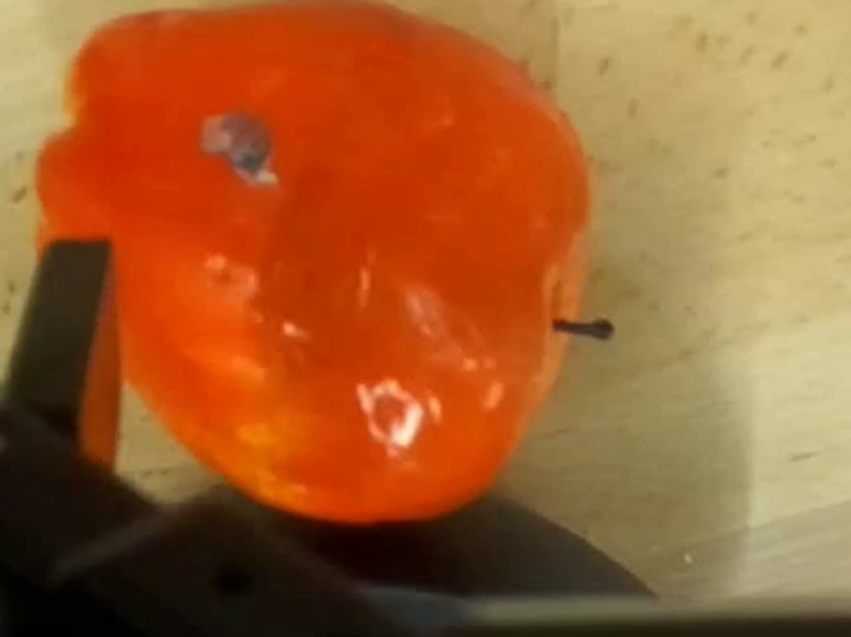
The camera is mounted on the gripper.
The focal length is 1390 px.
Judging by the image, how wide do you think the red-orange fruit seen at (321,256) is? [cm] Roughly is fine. Roughly 8 cm
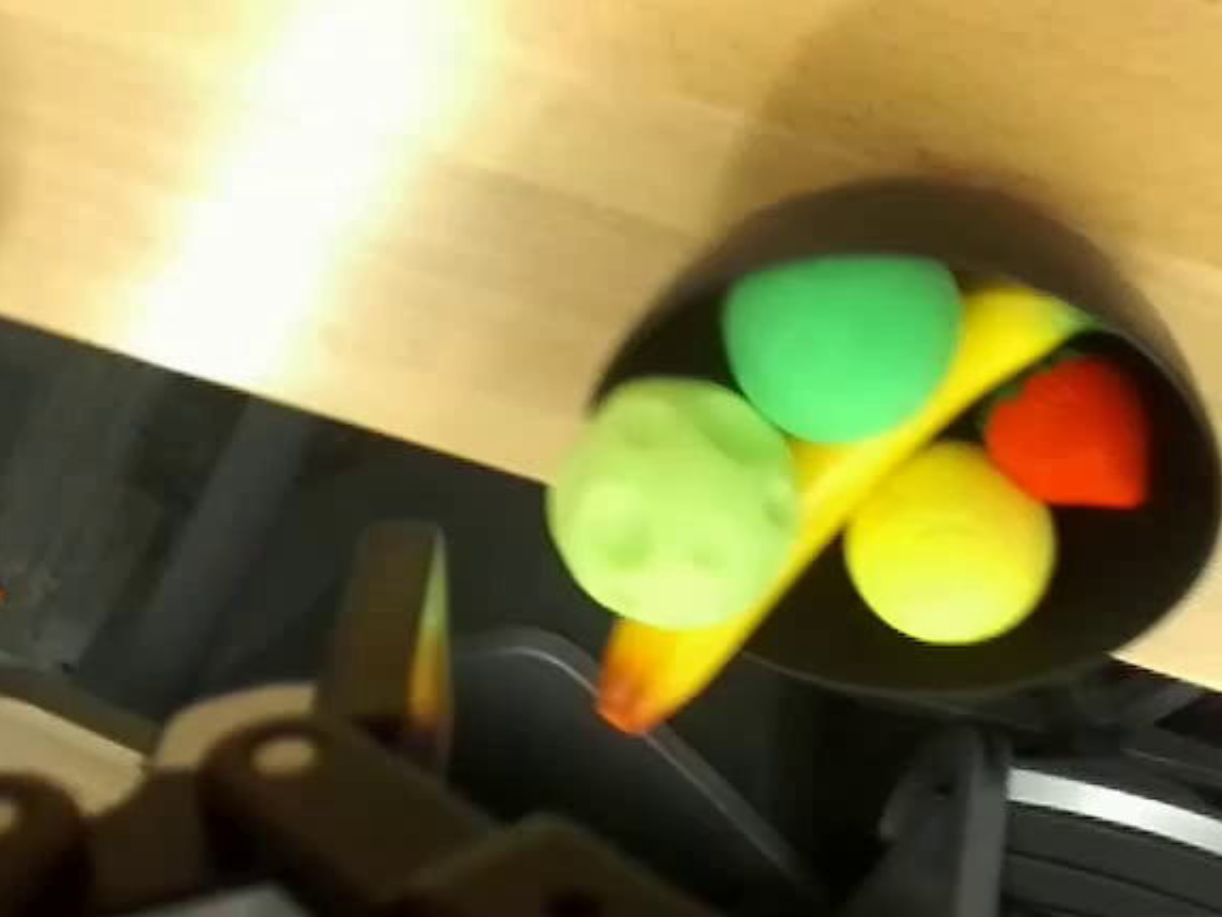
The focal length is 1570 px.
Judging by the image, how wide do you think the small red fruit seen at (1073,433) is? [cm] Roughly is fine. Roughly 4 cm
